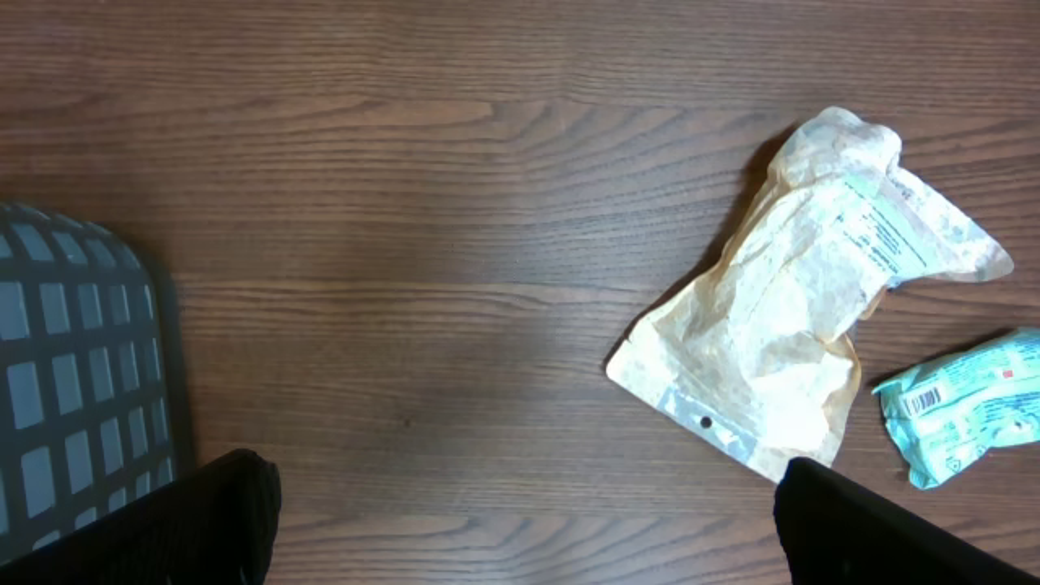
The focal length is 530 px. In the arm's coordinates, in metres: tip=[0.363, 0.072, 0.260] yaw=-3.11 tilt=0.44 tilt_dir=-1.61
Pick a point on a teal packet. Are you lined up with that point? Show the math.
Teal packet: pixel (962, 400)
Where the gripper would land: (508, 338)
Offset right in the image ≈ 0.299 m
Offset up in the image ≈ -0.038 m
Image right, in the arm's axes = (cos(yaw), sin(yaw)) = (cos(-3.11), sin(-3.11)) = (-1.000, -0.032)
Image up, in the arm's axes = (-sin(yaw), cos(yaw)) = (0.032, -1.000)
Move = offset right × image right + offset up × image up = 0.299 × (-1.000, -0.032) + (-0.038) × (0.032, -1.000) = (-0.300, 0.028) m
Goal = tip + move = (0.363, 0.072) + (-0.300, 0.028) = (0.063, 0.100) m
Distance to move = √((-0.300)² + 0.028²) = 0.301 m
Lined up (within 0.02 m)? 0.301 ≥ 0.02, so no
